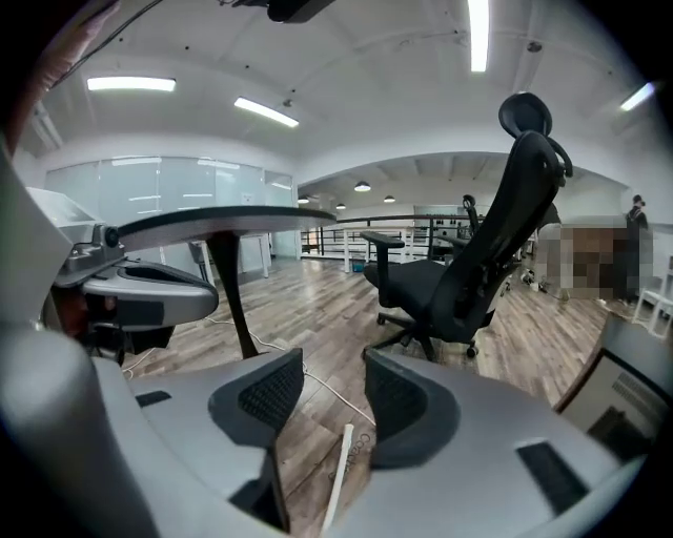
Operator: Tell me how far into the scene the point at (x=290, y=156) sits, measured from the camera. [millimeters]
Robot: 3631mm
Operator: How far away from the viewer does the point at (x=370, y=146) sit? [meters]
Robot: 2.720m
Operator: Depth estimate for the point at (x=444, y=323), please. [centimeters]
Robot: 43.4cm
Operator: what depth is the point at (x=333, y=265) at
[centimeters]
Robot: 328.0cm
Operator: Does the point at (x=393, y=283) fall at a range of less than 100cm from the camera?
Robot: yes
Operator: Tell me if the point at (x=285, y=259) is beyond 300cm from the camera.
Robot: yes
